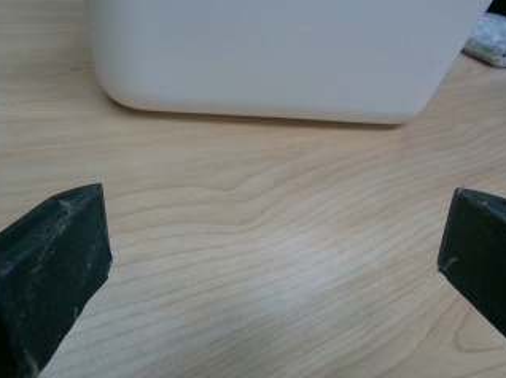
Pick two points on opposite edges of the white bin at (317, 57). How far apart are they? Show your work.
Real size ≈ 22.5 cm
Edge pixels: (94, 60), (452, 60)
Size in the image = 452 − 94 = 358 px
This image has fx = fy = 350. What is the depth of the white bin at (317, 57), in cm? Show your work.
Distance from the camera = focal length × real size ÷ size in the image = 350 × 22.5 ÷ 358 = 22.0 cm
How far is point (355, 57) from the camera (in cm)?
21.2
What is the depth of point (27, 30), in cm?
29.6
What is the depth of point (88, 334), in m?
0.12
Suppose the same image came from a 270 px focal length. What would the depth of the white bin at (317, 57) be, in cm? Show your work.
Distance from the camera = focal length × real size ÷ size in the image = 270 × 22.5 ÷ 358 = 17.0 cm
